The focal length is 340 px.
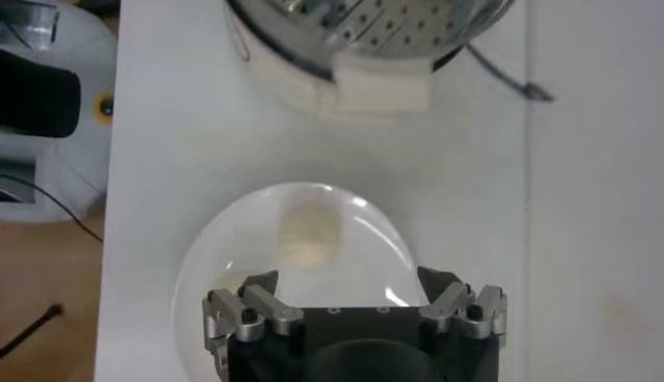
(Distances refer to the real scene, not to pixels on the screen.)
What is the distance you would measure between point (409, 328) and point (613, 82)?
0.665 metres

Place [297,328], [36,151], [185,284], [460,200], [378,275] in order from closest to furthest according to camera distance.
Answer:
1. [297,328]
2. [185,284]
3. [378,275]
4. [460,200]
5. [36,151]

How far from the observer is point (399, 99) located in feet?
0.935

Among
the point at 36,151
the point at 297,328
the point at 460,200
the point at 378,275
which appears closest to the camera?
the point at 297,328

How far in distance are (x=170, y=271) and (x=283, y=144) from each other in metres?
0.213

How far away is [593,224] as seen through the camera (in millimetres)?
552

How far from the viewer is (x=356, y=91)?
10.87 inches

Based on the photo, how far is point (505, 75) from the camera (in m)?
0.536

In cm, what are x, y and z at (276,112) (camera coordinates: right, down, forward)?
(-7.8, -11.4, 45.8)

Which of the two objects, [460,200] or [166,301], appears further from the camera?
[460,200]

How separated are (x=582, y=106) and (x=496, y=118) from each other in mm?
166

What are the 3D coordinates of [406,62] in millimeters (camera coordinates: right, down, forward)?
(57, -107, 271)

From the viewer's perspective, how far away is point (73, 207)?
2.806 ft

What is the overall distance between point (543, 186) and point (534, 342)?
24.2 cm

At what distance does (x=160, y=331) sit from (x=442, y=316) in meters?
0.384

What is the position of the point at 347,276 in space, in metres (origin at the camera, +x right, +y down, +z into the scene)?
(0.017, 0.106, 0.459)

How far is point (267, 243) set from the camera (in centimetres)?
43.7

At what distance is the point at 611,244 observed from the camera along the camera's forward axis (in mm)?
557

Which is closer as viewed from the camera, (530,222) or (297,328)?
(297,328)

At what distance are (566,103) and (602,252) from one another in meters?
0.251

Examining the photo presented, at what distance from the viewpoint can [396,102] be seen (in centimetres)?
28.5

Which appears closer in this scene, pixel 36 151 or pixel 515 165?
pixel 515 165

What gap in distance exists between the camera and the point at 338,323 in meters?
0.153
